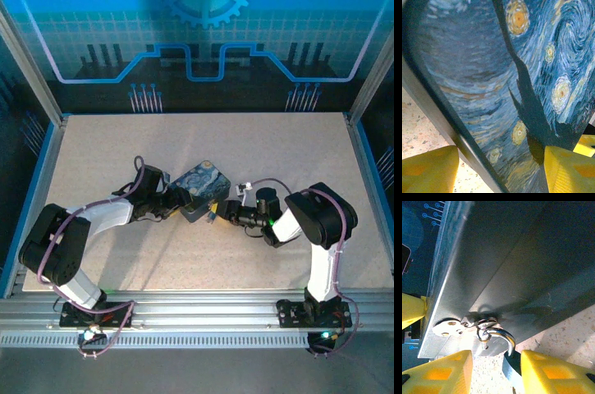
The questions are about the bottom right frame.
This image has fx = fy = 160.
depth difference (the spot at (x=425, y=248) farther than the silver latch at pixel (x=449, y=325)) (m): 0.561
depth difference (the spot at (x=403, y=321) farther than the padlock at pixel (x=506, y=336)) (m): 0.041
depth difference (the spot at (x=403, y=287) farther than the spot at (x=570, y=317)) (m): 0.539
measured depth of the spot at (x=549, y=320) (m): 0.095
the silver latch at pixel (x=449, y=325) / the spot at (x=549, y=320) distance (m): 0.058
depth of the spot at (x=566, y=349) (m): 0.091
the spot at (x=430, y=334) z-depth (m): 0.093
